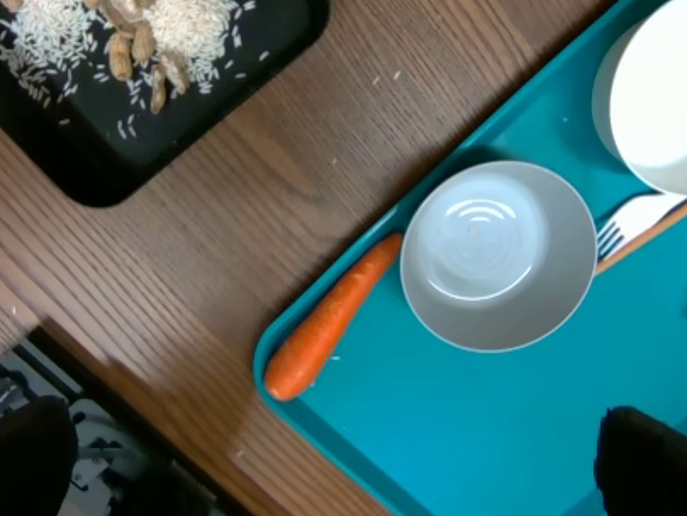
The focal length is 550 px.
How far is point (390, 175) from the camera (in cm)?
36.2
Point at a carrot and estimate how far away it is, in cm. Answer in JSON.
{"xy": [296, 365], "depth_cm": 36.0}
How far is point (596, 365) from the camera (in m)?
0.407
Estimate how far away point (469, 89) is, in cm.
35.0
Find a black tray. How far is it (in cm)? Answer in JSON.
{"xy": [100, 163], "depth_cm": 34.4}
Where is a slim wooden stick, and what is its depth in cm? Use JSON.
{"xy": [643, 240], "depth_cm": 37.7}
